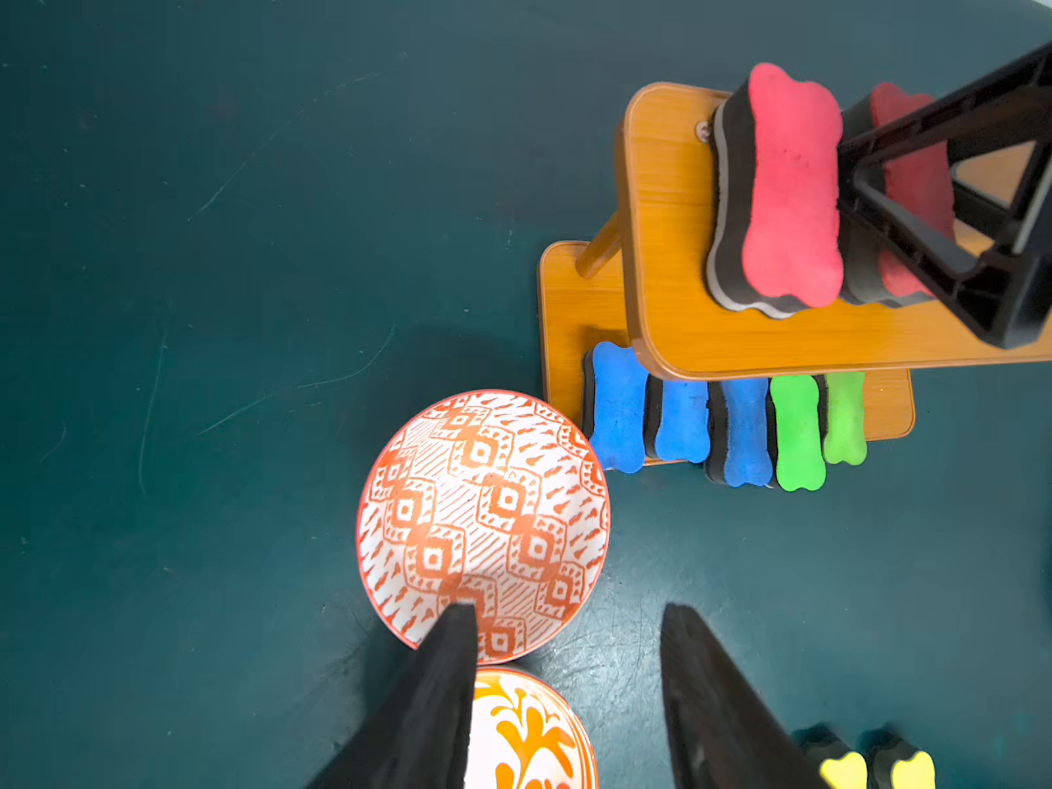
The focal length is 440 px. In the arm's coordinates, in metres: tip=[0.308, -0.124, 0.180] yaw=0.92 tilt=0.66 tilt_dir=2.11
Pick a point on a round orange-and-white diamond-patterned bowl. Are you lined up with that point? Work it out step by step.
Round orange-and-white diamond-patterned bowl: pixel (482, 513)
Going straight down, the gripper lands at: (490, 518)
Gap right in the picture ≈ -0.004 m
Gap up in the picture ≈ 0.002 m
Picture right, in the arm's axes = (cos(yaw), sin(yaw)) = (cos(0.92), sin(0.92)) = (0.606, 0.796)
Picture up, in the arm's axes = (-sin(yaw), cos(yaw)) = (-0.796, 0.606)
Move = gap right × picture right + gap up × picture up = -0.004 × (0.606, 0.796) + 0.002 × (-0.796, 0.606) = (-0.004, -0.002) m
Target = tip + move = (0.308, -0.124) + (-0.004, -0.002) = (0.304, -0.126) m
Distance to move = √((-0.004)² + (-0.002)²) = 0.004 m
Lined up (within 0.02 m)? 0.004 < 0.02, so yes
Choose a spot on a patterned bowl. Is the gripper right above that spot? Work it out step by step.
Patterned bowl: pixel (526, 743)
Going straight down, the gripper lands at: (490, 518)
Gap right in the picture ≈ 0.015 m
Gap up in the picture ≈ -0.092 m
Picture right, in the arm's axes = (cos(yaw), sin(yaw)) = (cos(0.92), sin(0.92)) = (0.606, 0.796)
Picture up, in the arm's axes = (-sin(yaw), cos(yaw)) = (-0.796, 0.606)
Move = gap right × picture right + gap up × picture up = 0.015 × (0.606, 0.796) + (-0.092) × (-0.796, 0.606) = (0.082, -0.044) m
Target = tip + move = (0.308, -0.124) + (0.082, -0.044) = (0.390, -0.168) m
Distance to move = √(0.082² + (-0.044)²) = 0.093 m
Lined up (within 0.02 m)? 0.093 ≥ 0.02, so no
